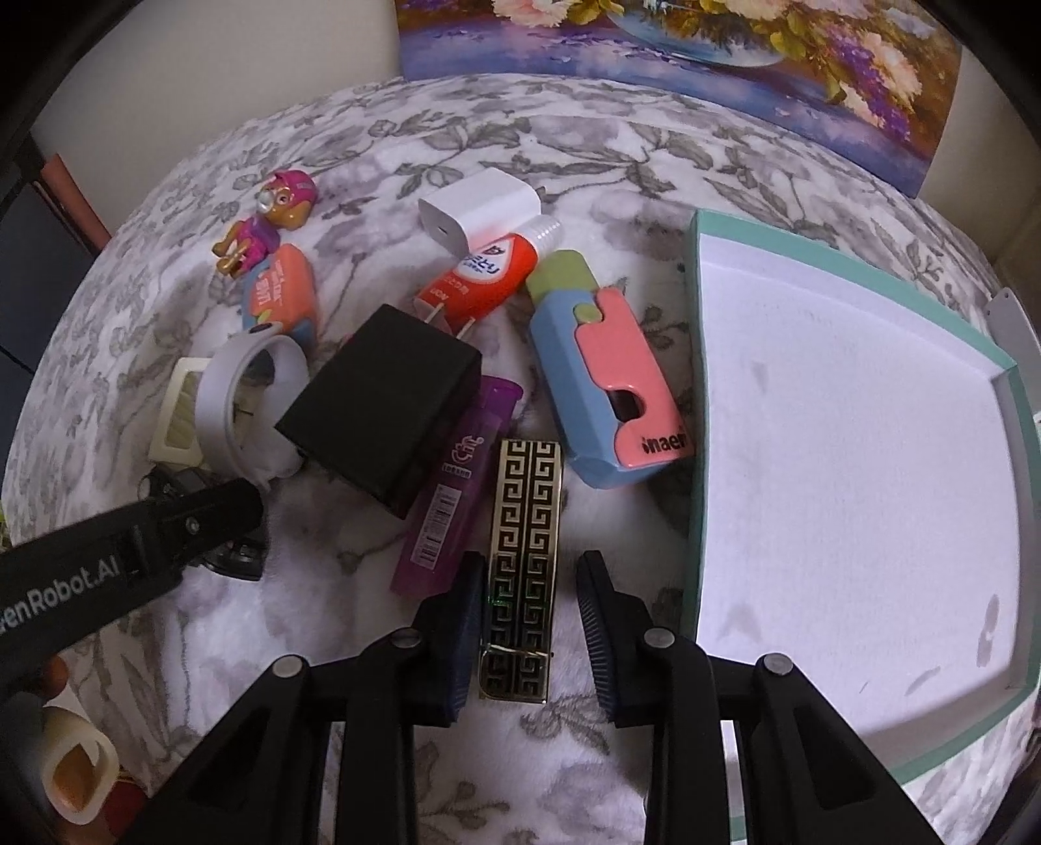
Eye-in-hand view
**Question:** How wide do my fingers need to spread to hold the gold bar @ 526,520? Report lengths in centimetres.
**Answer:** 1.9 centimeters

